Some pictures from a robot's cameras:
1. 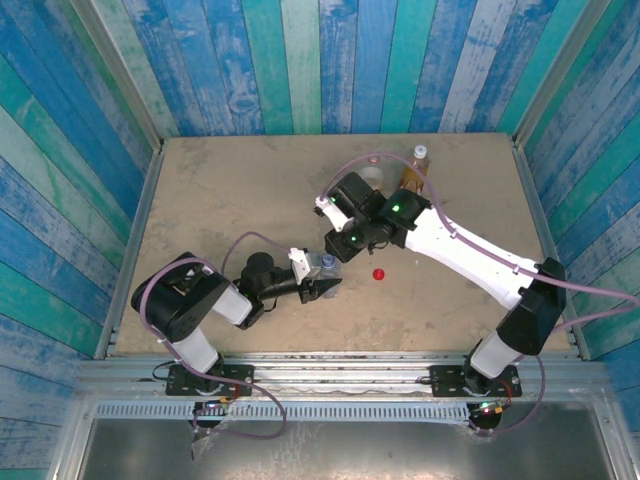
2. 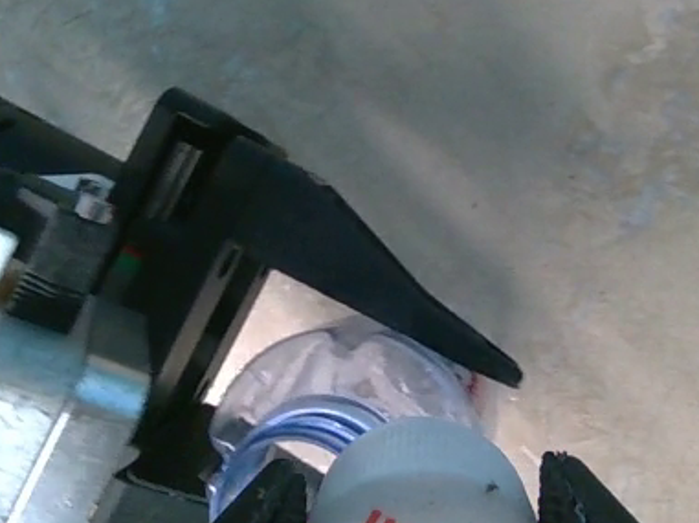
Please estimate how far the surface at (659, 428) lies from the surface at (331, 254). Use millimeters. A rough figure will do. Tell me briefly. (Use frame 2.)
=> The distance is about 176 mm.
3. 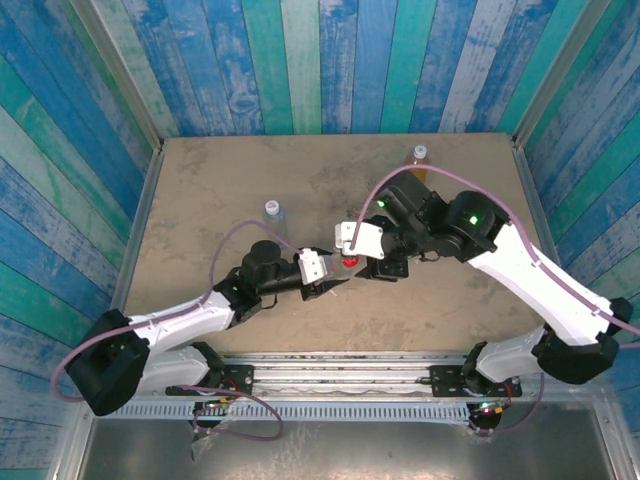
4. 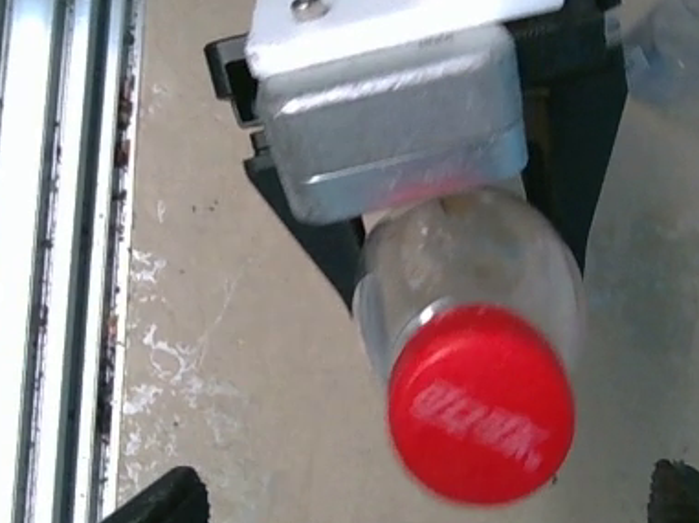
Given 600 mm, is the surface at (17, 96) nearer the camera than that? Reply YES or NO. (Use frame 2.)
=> YES
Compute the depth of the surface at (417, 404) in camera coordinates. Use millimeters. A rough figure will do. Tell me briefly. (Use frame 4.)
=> 111 mm from the camera.
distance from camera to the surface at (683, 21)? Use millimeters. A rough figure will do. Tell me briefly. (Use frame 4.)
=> Approximately 341 mm.
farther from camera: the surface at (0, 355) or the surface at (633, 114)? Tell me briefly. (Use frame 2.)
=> The farther one is the surface at (633, 114).
